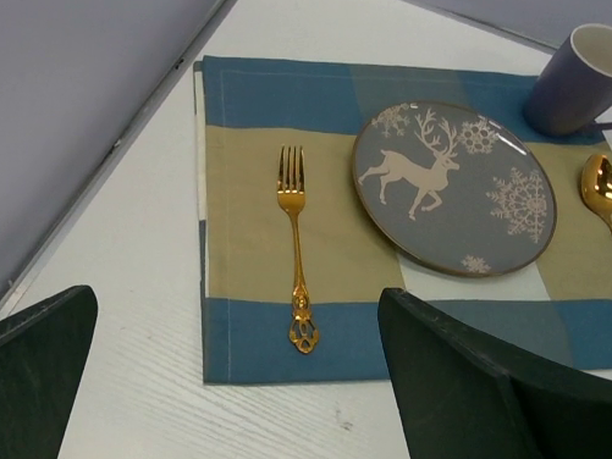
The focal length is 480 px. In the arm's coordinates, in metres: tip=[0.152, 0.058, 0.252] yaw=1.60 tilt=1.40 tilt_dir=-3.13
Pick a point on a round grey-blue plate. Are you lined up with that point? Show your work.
Round grey-blue plate: at (448, 183)
Where the gripper would land if lowered vertically: (215, 421)
Offset right in the picture ≈ 0.230 m
Offset up in the picture ≈ 0.236 m
Picture right, in the arm's axes = (cos(yaw), sin(yaw)) = (cos(1.60), sin(1.60)) = (-0.029, 1.000)
Picture up, in the arm's axes = (-sin(yaw), cos(yaw)) = (-1.000, -0.029)
Move = offset right × picture right + offset up × picture up = 0.230 × (-0.029, 1.000) + 0.236 × (-1.000, -0.029) = (-0.243, 0.223) m
New position = tip + move = (0.152, 0.058) + (-0.243, 0.223) = (-0.091, 0.281) m
Distance to move = √((-0.243)² + 0.223²) = 0.330 m
Lined up (within 0.02 m)? 0.330 ≥ 0.02, so no
